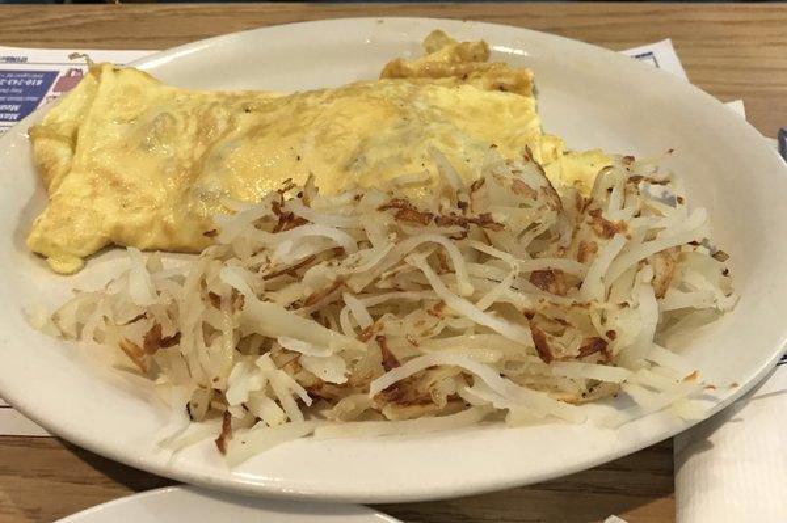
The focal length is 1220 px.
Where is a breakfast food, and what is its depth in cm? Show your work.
Position in the image: (409, 274)
Opposite edges: (37, 321), (724, 258)
Span in pixels = sqrt((724 - 37)**2 + (321 - 258)**2) = 690 px
Actual span ~ 24.5 cm
Depth = focal length * actual span / span in pixels = 1220 * 24.5 / 690 = 43.3 cm
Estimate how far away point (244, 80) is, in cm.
60.4
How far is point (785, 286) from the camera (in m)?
0.442
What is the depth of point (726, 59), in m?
0.622
